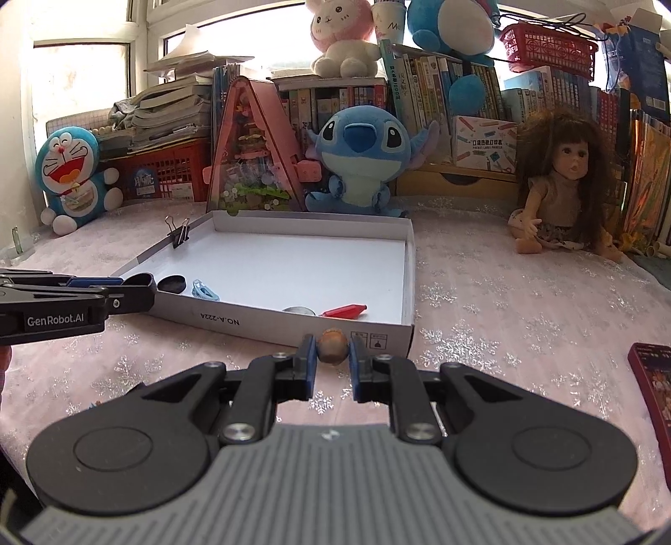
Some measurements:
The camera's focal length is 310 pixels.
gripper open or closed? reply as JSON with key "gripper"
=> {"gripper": "closed"}
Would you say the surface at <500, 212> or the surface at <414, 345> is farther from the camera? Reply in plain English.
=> That's the surface at <500, 212>.
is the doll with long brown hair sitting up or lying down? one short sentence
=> The doll is sitting upright.
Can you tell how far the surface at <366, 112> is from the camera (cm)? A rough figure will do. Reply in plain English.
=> 42 centimeters.
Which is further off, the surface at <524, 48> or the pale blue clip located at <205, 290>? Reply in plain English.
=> The surface at <524, 48>, I'd say.
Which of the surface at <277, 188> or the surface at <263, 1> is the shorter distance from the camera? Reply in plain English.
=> The closer one is the surface at <277, 188>.
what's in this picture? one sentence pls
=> A black gripper holds a small round brown object in front of a shallow white tray with a few small items, on a pale snowflake-patterned cloth with plush toys, a doll and books behind it.
